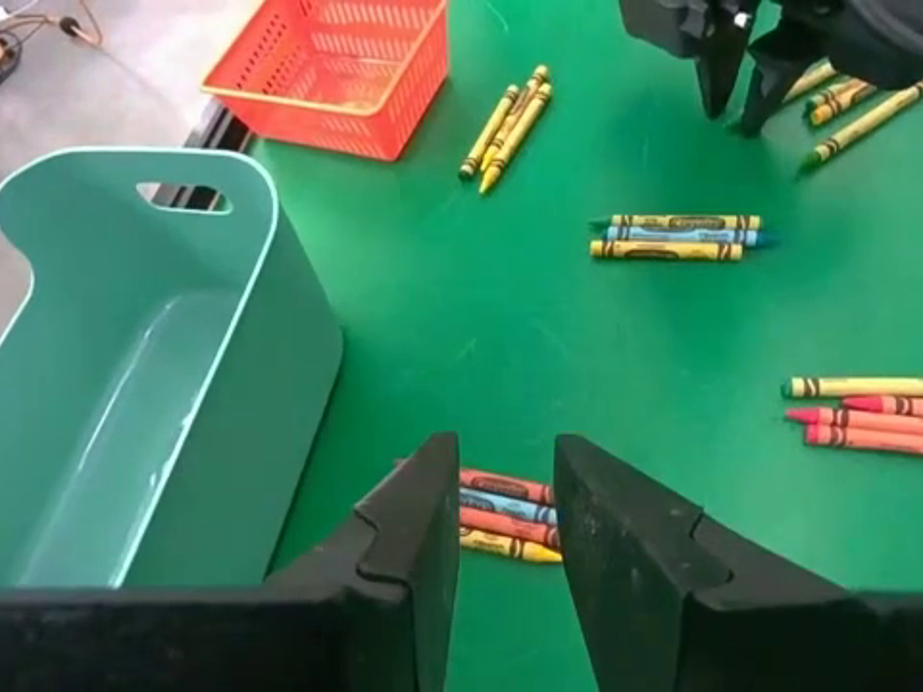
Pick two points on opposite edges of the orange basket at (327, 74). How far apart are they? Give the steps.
Actual span: about 16.5 cm
Edge pixels: (204, 80), (441, 80)
Span in pixels = 441 - 204 = 237 px
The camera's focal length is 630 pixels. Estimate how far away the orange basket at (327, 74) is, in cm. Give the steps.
Depth = focal length * actual span / span in pixels = 630 * 16.5 / 237 = 43.9 cm
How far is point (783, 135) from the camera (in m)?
0.357
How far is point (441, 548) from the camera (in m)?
0.075
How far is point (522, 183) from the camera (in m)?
0.391
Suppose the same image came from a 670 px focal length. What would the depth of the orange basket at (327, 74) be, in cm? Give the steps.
Depth = focal length * actual span / span in pixels = 670 * 16.5 / 237 = 46.6 cm
